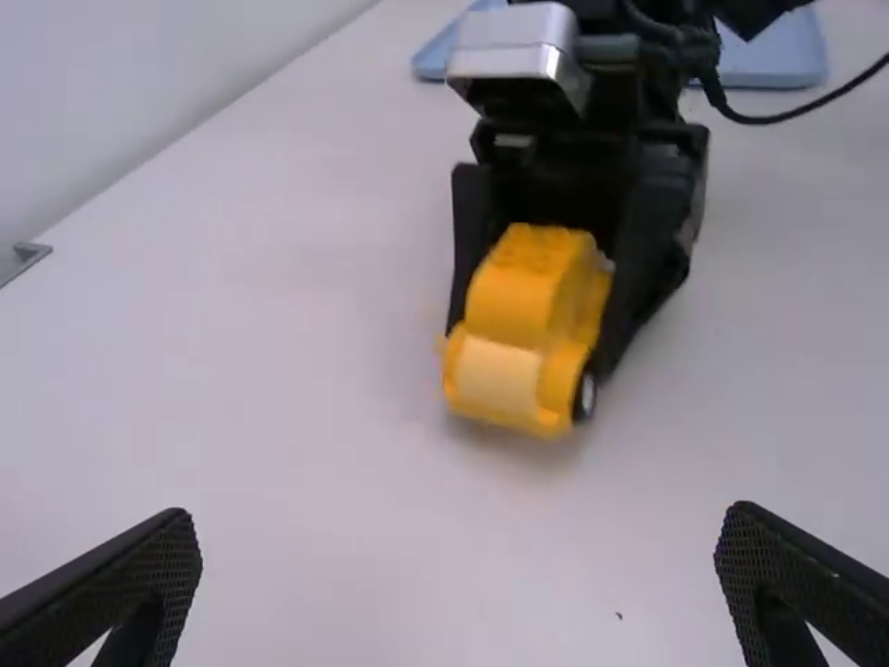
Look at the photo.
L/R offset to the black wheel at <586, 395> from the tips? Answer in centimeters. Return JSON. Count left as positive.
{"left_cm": -5.0}
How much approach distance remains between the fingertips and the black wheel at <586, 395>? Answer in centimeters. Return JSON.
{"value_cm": 10.8}
